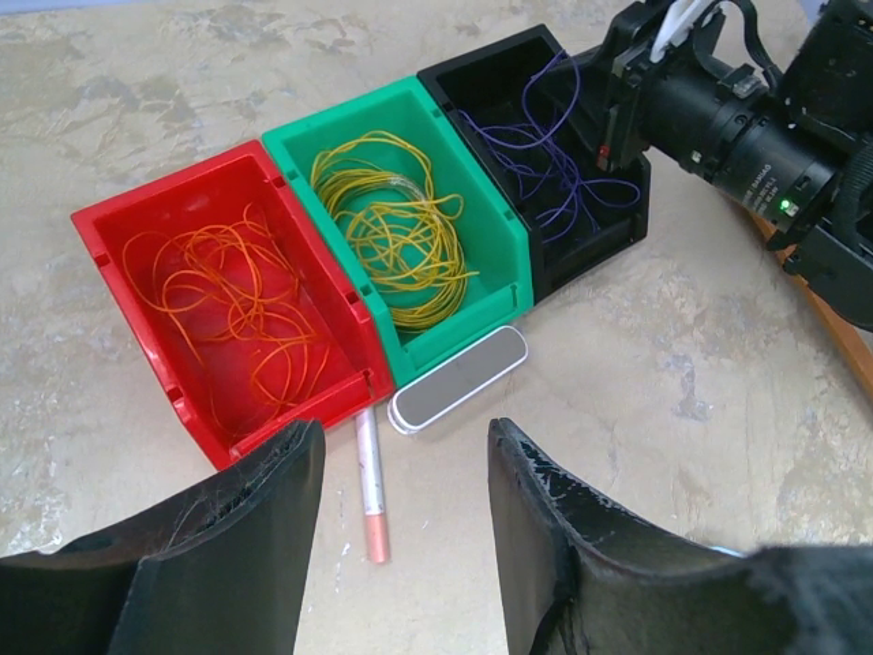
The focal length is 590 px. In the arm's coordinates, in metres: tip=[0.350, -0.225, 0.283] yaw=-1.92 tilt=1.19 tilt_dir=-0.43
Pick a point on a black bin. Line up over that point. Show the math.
Black bin: at (475, 82)
Spot straight below the gripper: (339, 505)
Gap right in the picture ≈ 0.081 m
Gap up in the picture ≈ 0.312 m
Picture right, in the arm's axes = (cos(yaw), sin(yaw)) = (cos(-1.92), sin(-1.92)) = (-0.342, -0.940)
Picture up, in the arm's axes = (-sin(yaw), cos(yaw)) = (0.940, -0.342)
Move = gap right × picture right + gap up × picture up = 0.081 × (-0.342, -0.940) + 0.312 × (0.940, -0.342) = (0.266, -0.183) m
New position = tip + move = (0.350, -0.225) + (0.266, -0.183) = (0.616, -0.408) m
Length of the move = √(0.266² + (-0.183)²) = 0.323 m
Already lined up (within 0.02 m)? 0.323 ≥ 0.02, so no
